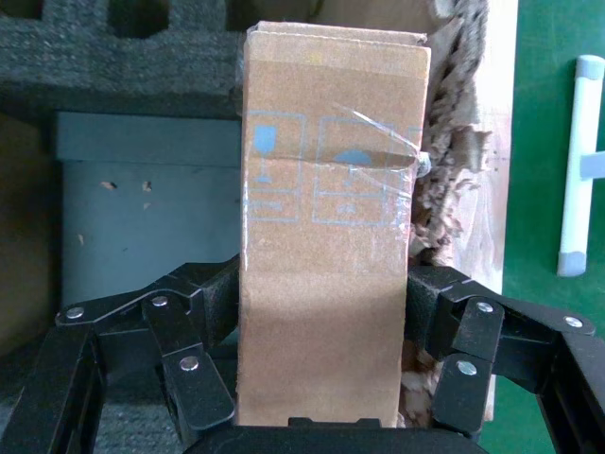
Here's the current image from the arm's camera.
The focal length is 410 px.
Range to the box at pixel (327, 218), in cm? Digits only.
12.3
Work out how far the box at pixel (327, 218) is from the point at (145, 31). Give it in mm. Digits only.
291
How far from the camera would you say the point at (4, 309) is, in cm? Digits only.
34.3
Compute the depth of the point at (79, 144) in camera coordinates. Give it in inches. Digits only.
14.1
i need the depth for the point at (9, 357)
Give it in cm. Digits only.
34.2
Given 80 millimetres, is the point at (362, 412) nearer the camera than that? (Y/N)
N
